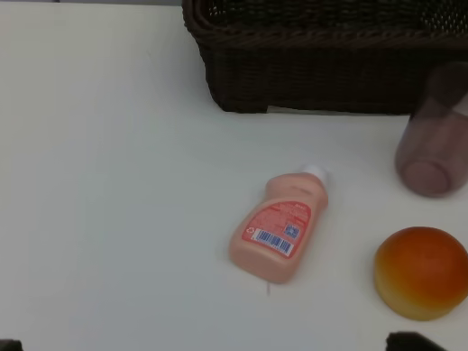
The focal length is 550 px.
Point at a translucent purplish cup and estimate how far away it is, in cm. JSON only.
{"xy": [438, 135], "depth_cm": 43.9}
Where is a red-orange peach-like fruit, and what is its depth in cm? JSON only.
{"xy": [423, 272], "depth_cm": 39.7}
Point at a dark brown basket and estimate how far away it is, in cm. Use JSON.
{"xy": [328, 63], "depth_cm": 48.2}
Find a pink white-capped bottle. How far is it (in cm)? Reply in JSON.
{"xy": [278, 226], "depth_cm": 42.5}
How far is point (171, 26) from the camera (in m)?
0.63
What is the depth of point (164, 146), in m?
0.52
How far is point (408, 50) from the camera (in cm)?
45.7
